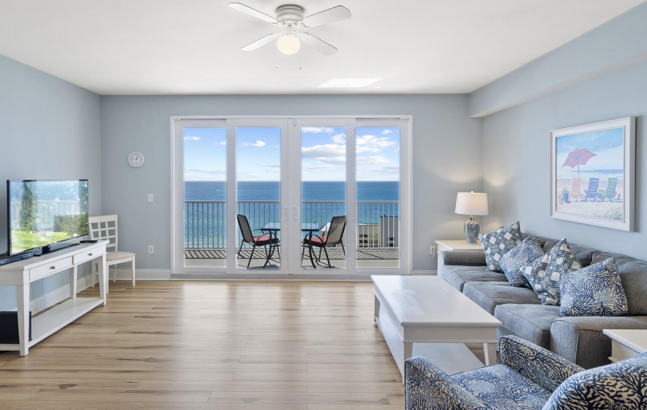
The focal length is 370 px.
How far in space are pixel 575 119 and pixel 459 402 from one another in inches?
120

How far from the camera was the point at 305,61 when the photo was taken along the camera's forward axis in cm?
360

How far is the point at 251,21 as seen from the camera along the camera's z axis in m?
2.70

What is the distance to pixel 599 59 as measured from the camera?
274cm

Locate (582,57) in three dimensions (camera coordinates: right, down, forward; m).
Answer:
(2.05, -1.17, 2.92)

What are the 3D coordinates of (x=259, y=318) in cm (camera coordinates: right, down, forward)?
(-62, 111, 361)

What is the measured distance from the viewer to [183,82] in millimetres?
4336

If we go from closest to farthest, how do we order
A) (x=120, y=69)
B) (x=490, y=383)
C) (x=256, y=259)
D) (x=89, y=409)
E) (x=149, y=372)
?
(x=490, y=383) → (x=89, y=409) → (x=149, y=372) → (x=120, y=69) → (x=256, y=259)

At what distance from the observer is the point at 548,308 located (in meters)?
2.64

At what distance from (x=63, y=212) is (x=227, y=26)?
250cm

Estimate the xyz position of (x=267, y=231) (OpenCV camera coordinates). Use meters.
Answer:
(-0.81, 0.39, 5.30)

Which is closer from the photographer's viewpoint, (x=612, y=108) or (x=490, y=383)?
(x=490, y=383)

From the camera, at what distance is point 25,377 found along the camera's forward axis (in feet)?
8.21

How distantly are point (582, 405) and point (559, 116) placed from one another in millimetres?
3304

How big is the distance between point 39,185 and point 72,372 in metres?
1.77

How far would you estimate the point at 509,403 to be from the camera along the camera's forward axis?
1480 mm

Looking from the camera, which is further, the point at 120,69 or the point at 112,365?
the point at 120,69

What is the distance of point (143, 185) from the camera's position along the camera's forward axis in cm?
508

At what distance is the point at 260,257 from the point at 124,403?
12.8 ft

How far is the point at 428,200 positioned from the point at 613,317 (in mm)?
2971

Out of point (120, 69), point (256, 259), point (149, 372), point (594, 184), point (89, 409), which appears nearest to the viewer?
point (89, 409)

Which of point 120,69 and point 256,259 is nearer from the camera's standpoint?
point 120,69

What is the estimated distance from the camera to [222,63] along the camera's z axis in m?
3.65
